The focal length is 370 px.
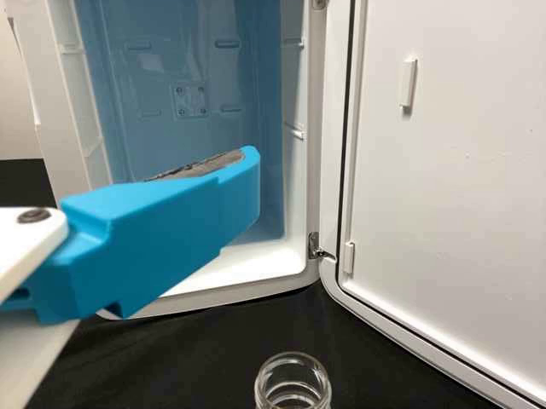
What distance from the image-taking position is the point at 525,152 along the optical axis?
23.9cm

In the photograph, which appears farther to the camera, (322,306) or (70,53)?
(322,306)

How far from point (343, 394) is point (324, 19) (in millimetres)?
330

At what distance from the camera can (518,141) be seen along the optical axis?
0.790ft

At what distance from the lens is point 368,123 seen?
32.8cm

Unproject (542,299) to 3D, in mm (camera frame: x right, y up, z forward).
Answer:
(184, -64, 253)

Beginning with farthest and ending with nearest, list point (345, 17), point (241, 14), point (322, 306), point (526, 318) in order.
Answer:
point (241, 14)
point (322, 306)
point (345, 17)
point (526, 318)

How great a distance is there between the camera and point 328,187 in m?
0.381

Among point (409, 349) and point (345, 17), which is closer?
point (345, 17)

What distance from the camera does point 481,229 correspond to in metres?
0.273

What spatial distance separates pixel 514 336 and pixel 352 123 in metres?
0.209

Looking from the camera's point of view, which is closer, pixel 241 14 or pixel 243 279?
pixel 243 279

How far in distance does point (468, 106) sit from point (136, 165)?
1.457 feet

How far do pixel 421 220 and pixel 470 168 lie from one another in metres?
0.060

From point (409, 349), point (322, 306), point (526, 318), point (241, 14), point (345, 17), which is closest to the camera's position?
point (526, 318)

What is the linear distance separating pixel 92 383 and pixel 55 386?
33 millimetres

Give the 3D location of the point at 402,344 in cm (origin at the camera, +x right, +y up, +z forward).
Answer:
(12.6, -13.3, 35.5)

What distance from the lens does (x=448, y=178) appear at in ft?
0.930

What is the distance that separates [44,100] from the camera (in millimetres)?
313

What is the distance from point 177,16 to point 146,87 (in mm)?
100

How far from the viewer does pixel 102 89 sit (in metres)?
0.491

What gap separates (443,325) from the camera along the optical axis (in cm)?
31.9

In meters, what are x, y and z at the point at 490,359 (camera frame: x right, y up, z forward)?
(0.172, -0.121, 0.294)
